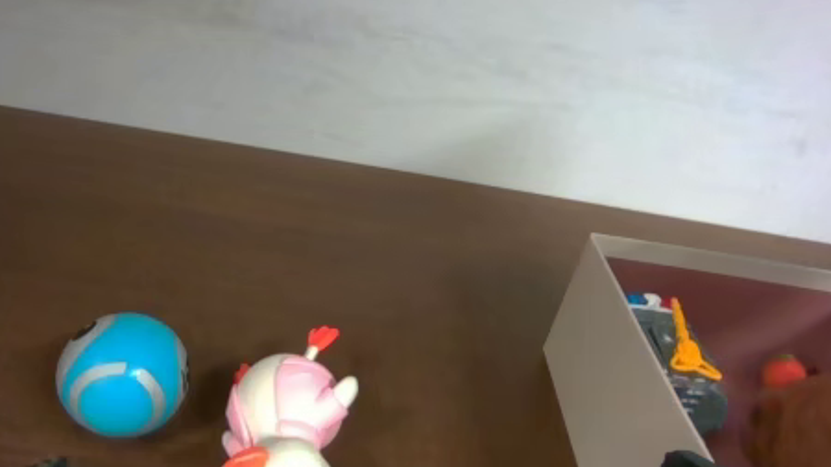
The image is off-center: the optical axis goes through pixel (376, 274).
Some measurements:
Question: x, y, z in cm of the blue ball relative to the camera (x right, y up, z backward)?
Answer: (-11.2, -3.7, -26.6)

